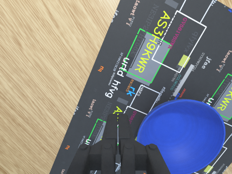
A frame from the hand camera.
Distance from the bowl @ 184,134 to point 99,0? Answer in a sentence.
The straight-line distance between point 99,0 and the bowl @ 184,134 is 346 mm.
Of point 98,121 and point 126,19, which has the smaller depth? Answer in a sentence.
In the depth comparison of point 98,121 and point 126,19, the closer one is point 126,19.
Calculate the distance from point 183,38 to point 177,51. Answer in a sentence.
From point 183,38 to point 177,51 it is 27 mm.
